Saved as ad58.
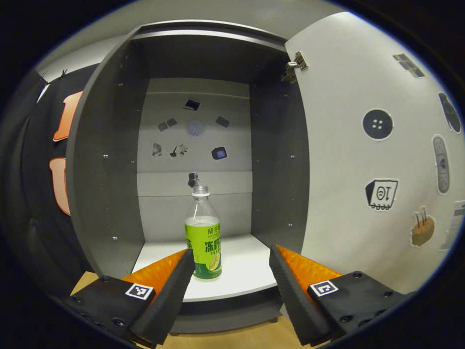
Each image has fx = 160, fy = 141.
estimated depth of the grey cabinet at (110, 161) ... 239 millimetres
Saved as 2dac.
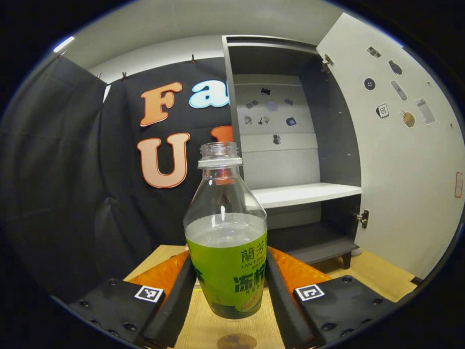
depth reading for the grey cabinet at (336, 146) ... 502 millimetres
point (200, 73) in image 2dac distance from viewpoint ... 857 millimetres
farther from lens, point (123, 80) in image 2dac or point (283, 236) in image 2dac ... Point (123, 80) in image 2dac
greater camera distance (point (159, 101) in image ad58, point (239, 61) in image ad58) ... Point (159, 101) in image ad58
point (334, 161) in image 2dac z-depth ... 524 millimetres
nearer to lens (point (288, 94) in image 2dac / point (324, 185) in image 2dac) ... Point (324, 185) in image 2dac
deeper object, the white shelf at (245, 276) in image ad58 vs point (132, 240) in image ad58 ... Point (132, 240) in image ad58
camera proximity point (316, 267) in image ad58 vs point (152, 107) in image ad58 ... Point (316, 267) in image ad58
